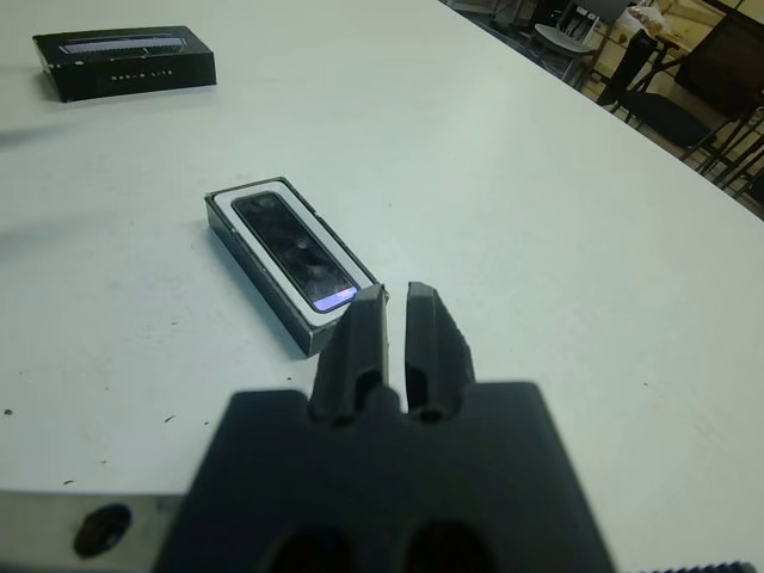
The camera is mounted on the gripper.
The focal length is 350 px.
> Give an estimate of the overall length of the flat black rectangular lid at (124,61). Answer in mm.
111 mm
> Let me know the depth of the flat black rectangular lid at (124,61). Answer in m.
0.24 m
